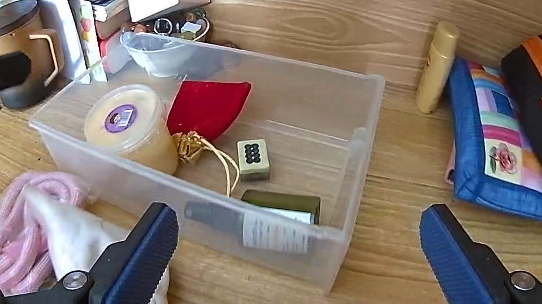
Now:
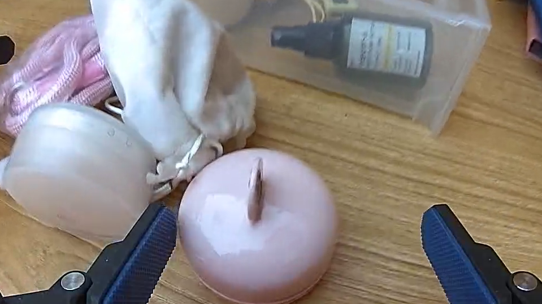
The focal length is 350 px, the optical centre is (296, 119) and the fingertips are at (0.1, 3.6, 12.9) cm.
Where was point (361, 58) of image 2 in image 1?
[254, 241]
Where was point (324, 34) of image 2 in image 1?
[225, 214]
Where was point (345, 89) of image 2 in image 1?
[249, 255]
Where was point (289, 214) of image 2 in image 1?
out of view
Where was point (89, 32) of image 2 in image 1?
[42, 197]
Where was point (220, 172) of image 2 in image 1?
out of view
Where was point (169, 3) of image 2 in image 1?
[84, 236]
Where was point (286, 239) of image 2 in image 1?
out of view
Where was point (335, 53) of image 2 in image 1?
[236, 231]
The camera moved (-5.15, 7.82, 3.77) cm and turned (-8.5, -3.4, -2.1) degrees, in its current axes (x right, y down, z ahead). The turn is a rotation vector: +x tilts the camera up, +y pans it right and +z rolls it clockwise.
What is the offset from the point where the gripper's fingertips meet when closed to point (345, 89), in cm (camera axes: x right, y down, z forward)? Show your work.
Same point in image 1: (249, 255)
Lens distortion: too large to triangulate
Depth by eye ≈ 20.6 cm
Right of the camera = (x − centre x) × depth ÷ focal length = (345 − 296) × 20.6 ÷ 350 = 2.9 cm
Down from the camera = (y − centre y) × depth ÷ focal length = (89 − 119) × 20.6 ÷ 350 = -1.8 cm
Offset = (right, down, depth) − fingertips = (2.9, -1.8, 20.6) − (0.1, 3.6, 12.9) = (2.8, -5.4, 7.7) cm
Between the fingers? no
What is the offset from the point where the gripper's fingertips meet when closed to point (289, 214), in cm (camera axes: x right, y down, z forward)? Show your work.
Same point in image 1: out of view, so can't triangulate
Depth by eye ≈ 11.6 cm
Right of the camera = (x − centre x) × depth ÷ focal length = (289 − 296) × 11.6 ÷ 350 = -0.2 cm
Down from the camera = (y − centre y) × depth ÷ focal length = (214 − 119) × 11.6 ÷ 350 = 3.1 cm
Offset = (right, down, depth) − fingertips = (-0.2, 3.1, 11.6) − (0.1, 3.6, 12.9) = (-0.3, -0.5, -1.3) cm
Between the fingers? yes
